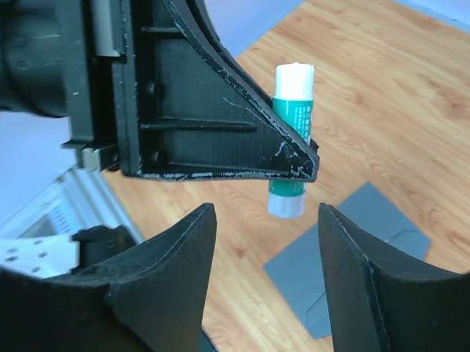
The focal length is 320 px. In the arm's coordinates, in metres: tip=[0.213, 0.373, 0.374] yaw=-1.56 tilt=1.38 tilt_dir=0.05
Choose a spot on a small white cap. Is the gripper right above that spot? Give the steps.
Small white cap: at (286, 207)
Where the gripper would land: (322, 300)
Offset right in the picture: about 0.014 m (measured parallel to the ground, though from here the point appears left of the landing spot)
Offset up in the picture: about 0.005 m
Picture right, in the arm's axes = (cos(yaw), sin(yaw)) = (cos(-1.56), sin(-1.56)) = (0.011, -1.000)
Picture up, in the arm's axes = (-sin(yaw), cos(yaw)) = (1.000, 0.011)
Move = offset right * picture right + offset up * picture up = 0.014 * (0.011, -1.000) + 0.005 * (1.000, 0.011) = (0.005, -0.014) m
Target = tip + move = (0.213, 0.373) + (0.005, -0.014) = (0.218, 0.359) m
Distance to move = sqrt(0.005^2 + (-0.014)^2) = 0.015 m
Lined up (within 0.02 m)? 0.015 < 0.02, so yes
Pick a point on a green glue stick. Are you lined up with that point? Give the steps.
Green glue stick: at (291, 103)
Where the gripper would land: (322, 300)
Offset right in the picture: about 0.024 m (measured parallel to the ground, though from here the point appears left of the landing spot)
Offset up in the picture: about 0.040 m
Picture right, in the arm's axes = (cos(yaw), sin(yaw)) = (cos(-1.56), sin(-1.56)) = (0.011, -1.000)
Picture up, in the arm's axes = (-sin(yaw), cos(yaw)) = (1.000, 0.011)
Move = offset right * picture right + offset up * picture up = 0.024 * (0.011, -1.000) + 0.040 * (1.000, 0.011) = (0.040, -0.024) m
Target = tip + move = (0.213, 0.373) + (0.040, -0.024) = (0.253, 0.349) m
Distance to move = sqrt(0.040^2 + (-0.024)^2) = 0.047 m
Lined up (within 0.02 m)? 0.047 >= 0.02, so no
